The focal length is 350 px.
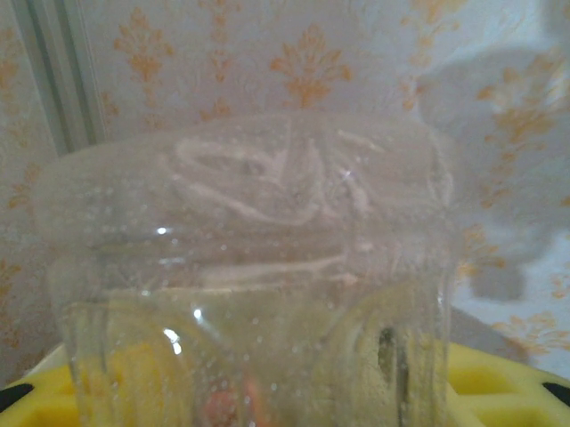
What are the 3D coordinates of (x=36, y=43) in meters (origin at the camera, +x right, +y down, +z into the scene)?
(-0.200, -0.140, 0.283)

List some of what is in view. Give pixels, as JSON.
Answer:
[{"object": "clear bottle", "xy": [258, 267]}]

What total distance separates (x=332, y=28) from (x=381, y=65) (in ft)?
0.135

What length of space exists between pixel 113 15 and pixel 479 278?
366 millimetres

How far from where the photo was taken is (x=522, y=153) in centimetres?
22.7

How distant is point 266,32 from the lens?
24.7 centimetres

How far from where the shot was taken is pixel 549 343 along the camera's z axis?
28.6 cm

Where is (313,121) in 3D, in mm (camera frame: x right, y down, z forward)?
(24, -70, 264)

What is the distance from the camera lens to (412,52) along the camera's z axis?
0.730 ft

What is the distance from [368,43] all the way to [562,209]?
0.566 ft

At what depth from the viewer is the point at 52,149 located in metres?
0.327

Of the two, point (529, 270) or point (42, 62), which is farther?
point (42, 62)

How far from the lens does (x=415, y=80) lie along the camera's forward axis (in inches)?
9.04

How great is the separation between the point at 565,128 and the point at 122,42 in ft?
1.084

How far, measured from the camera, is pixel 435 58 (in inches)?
8.65

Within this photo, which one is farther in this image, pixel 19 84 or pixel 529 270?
pixel 19 84

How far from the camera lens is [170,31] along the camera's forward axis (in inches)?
10.71

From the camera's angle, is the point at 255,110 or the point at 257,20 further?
the point at 255,110
